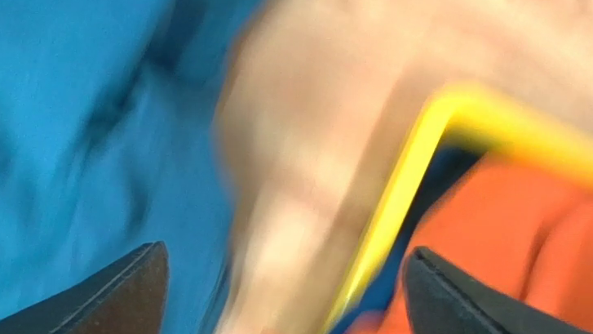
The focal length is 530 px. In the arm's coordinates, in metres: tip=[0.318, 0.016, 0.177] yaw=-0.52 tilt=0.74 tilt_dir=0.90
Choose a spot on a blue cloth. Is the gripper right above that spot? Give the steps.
Blue cloth: pixel (1, 35)
Spot straight below the gripper: (251, 186)
Offset right in the picture ≈ -0.131 m
Offset up in the picture ≈ 0.085 m
Picture right, in the arm's axes = (cos(yaw), sin(yaw)) = (cos(-0.52), sin(-0.52)) = (0.868, -0.497)
Picture up, in the arm's axes = (-sin(yaw), cos(yaw)) = (0.497, 0.868)
Move = offset right × picture right + offset up × picture up = -0.131 × (0.868, -0.497) + 0.085 × (0.497, 0.868) = (-0.071, 0.139) m
Target = tip + move = (0.318, 0.016) + (-0.071, 0.139) = (0.247, 0.155) m
Length of the move = √((-0.071)² + 0.139²) = 0.156 m
Lined up (within 0.02 m)? 0.156 ≥ 0.02, so no
